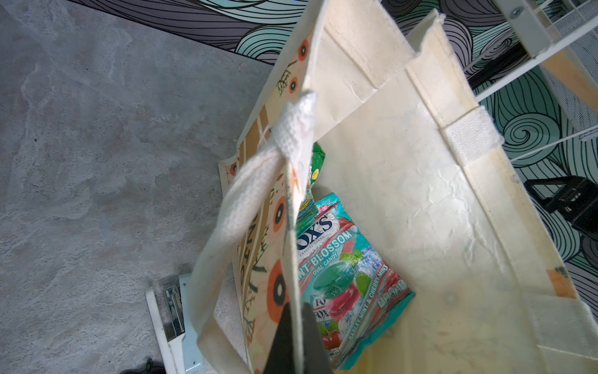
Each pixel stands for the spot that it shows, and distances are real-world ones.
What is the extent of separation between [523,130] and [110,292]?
1.01m

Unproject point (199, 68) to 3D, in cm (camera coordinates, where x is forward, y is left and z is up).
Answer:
(41.6, 19.0, 22.9)

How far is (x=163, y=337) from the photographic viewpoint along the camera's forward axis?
0.773ft

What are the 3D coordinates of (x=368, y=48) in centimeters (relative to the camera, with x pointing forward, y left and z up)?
(14.5, -5.1, 9.3)

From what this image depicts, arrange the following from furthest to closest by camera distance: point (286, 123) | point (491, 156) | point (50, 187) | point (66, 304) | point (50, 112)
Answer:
1. point (50, 112)
2. point (50, 187)
3. point (66, 304)
4. point (491, 156)
5. point (286, 123)

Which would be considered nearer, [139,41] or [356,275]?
[356,275]

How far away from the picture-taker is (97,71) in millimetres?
330

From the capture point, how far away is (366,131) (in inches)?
8.97

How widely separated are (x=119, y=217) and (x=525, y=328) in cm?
45.4

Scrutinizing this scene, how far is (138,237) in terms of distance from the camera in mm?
280

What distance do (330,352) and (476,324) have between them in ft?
0.50

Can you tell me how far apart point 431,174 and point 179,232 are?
12.83 inches

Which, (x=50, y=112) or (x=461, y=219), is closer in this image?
(x=461, y=219)

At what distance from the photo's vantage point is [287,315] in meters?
0.08

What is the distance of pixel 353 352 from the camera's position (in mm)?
237

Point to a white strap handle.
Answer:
[246, 201]

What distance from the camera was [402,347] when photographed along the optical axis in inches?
9.32

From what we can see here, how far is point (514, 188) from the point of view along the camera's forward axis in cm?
17.6
